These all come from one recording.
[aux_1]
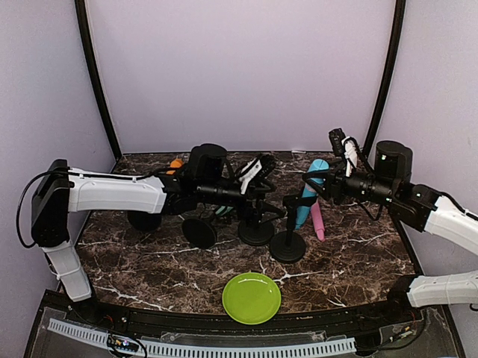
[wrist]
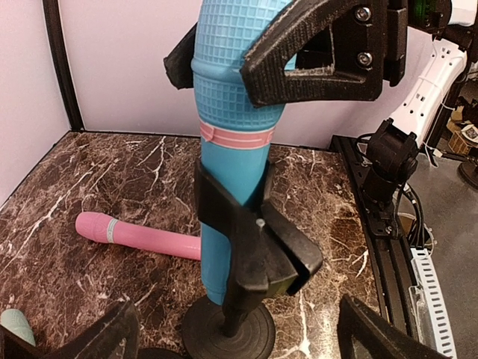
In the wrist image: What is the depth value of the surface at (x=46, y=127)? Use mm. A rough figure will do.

roughly 542 mm

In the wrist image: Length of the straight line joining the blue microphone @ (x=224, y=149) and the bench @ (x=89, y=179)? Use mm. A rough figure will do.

roughly 447 mm

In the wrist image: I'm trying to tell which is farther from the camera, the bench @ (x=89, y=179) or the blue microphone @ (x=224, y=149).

the bench

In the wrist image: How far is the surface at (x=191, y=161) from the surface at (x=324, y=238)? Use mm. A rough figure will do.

roughly 292 mm

